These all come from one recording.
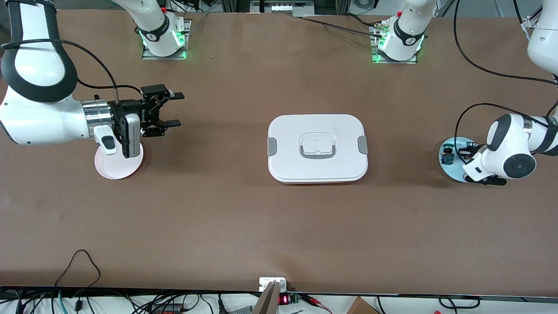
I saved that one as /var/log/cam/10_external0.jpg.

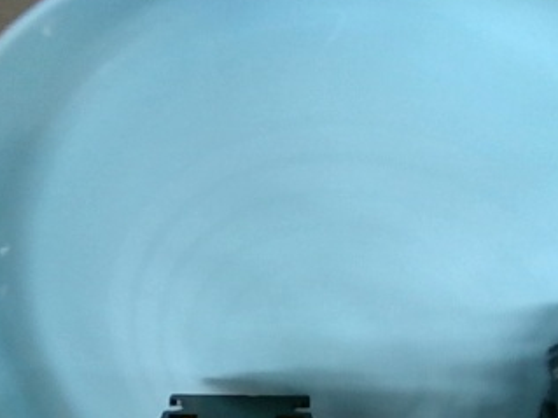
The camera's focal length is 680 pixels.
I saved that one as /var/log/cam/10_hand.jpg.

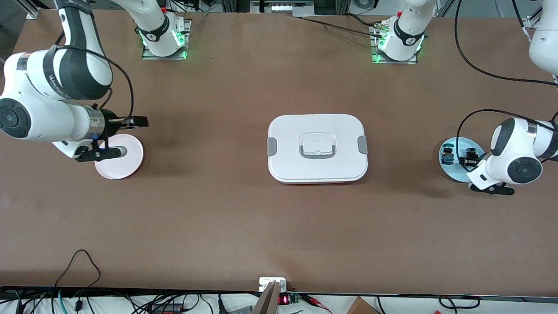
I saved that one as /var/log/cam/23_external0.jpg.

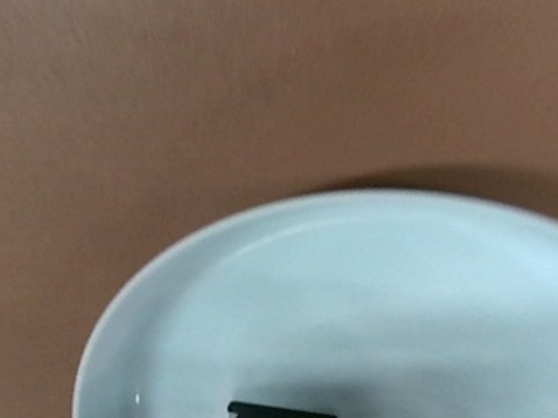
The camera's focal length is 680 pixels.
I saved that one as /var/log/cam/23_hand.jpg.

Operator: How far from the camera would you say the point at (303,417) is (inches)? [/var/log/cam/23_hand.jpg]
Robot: approximately 7.4 inches
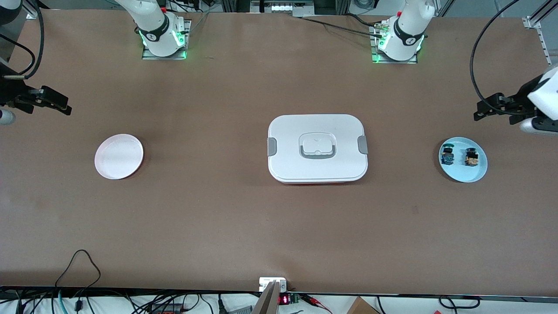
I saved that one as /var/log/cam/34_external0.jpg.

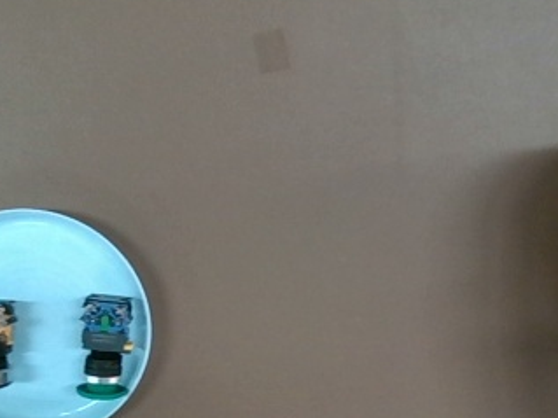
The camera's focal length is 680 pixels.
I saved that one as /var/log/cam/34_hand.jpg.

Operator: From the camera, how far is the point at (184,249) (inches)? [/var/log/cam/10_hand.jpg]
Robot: approximately 5.6 inches
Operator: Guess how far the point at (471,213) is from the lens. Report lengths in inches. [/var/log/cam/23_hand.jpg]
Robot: approximately 5.7 inches
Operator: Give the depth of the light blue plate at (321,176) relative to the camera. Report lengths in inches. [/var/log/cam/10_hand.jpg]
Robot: approximately 5.0 inches
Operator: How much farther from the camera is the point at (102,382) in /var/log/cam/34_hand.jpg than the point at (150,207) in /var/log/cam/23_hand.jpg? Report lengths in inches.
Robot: 13.0 inches
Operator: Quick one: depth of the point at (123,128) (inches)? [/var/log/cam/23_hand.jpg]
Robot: approximately 6.7 inches
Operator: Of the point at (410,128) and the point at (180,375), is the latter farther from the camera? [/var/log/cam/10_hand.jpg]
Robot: yes
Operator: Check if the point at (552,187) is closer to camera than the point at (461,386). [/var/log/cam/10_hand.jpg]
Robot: yes
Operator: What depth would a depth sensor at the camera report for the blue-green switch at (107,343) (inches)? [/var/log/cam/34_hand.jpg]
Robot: approximately 20.0 inches
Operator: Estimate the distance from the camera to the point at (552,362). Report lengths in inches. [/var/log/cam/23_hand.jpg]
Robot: approximately 6.4 inches
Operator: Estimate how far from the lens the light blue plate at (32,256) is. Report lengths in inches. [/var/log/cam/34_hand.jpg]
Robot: approximately 20.8 inches
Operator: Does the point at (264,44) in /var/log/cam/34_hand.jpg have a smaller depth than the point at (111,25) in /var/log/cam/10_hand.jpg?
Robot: no
